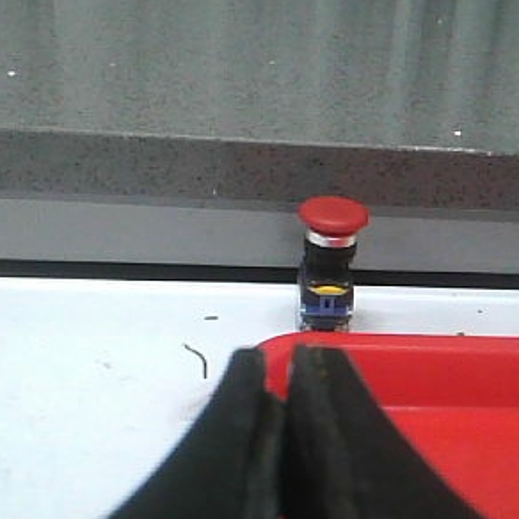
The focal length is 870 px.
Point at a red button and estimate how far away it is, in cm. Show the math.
Location: (333, 215)
Edge pixels: (299, 215), (368, 215)
Apparent size = 368 - 299 = 69 px
Physical size ≈ 3.8 cm
Distance = focal length × physical size / apparent size = 870 × 3.8 / 69 = 47.9 cm
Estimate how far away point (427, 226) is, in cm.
55.6
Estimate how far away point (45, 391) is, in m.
0.43
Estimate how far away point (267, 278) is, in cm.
56.5
